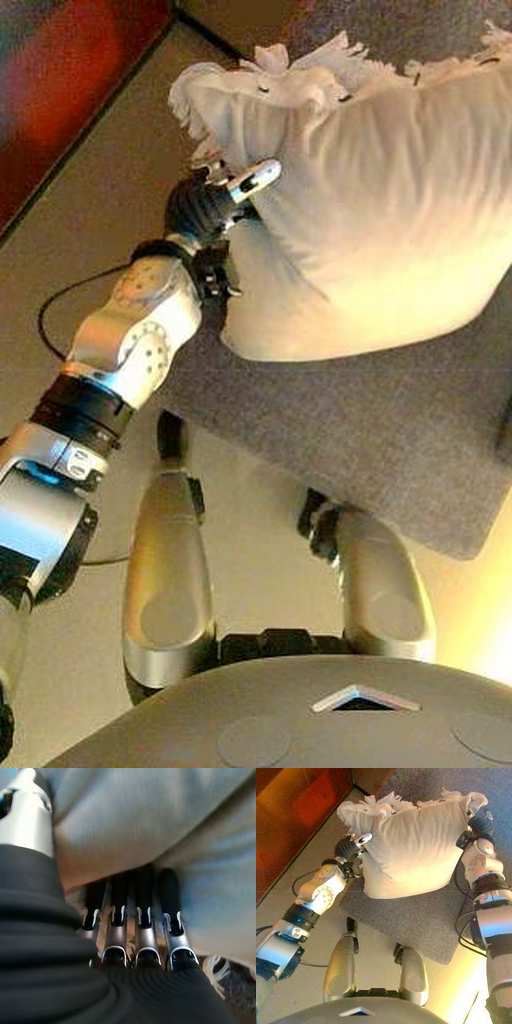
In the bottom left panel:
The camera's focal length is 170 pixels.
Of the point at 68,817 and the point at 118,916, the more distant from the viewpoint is the point at 118,916.
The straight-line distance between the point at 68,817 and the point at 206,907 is 96 mm.
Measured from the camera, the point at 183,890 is 114 mm away.
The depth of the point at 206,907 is 108 mm.
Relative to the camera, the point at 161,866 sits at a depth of 115 mm.
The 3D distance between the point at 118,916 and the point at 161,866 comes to 45 mm.
